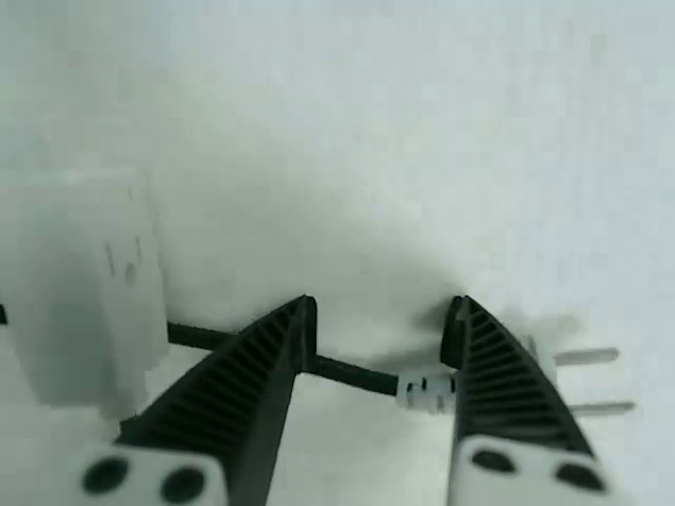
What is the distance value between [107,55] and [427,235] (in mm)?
98

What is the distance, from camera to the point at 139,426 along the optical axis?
0.086 metres

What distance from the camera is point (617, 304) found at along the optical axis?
5.41 inches

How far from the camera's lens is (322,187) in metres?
0.132

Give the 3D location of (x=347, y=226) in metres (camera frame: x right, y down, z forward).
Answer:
(0.005, -0.006, 0.135)

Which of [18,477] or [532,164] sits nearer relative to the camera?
[532,164]

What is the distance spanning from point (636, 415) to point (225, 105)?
15.2cm

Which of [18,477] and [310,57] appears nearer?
[310,57]

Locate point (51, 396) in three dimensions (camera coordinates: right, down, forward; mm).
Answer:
(-83, 45, 143)

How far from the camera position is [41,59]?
12.6 cm

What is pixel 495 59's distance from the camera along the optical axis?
0.120 meters

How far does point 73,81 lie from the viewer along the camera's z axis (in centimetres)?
12.7

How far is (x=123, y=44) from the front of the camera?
12.4cm

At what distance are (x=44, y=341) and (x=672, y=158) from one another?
17.6cm

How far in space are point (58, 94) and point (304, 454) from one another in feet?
0.436

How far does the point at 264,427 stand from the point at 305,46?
91 millimetres

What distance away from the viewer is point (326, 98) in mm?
125

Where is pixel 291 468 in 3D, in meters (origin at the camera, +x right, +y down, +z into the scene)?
(-0.014, 0.077, 0.165)

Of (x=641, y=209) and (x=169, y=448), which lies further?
(x=641, y=209)

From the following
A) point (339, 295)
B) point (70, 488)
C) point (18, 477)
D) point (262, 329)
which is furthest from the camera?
point (18, 477)

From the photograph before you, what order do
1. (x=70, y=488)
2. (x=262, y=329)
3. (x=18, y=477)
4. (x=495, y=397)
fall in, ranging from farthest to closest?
(x=18, y=477), (x=262, y=329), (x=495, y=397), (x=70, y=488)

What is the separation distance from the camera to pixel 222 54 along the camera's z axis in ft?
0.405

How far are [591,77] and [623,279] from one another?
0.186ft
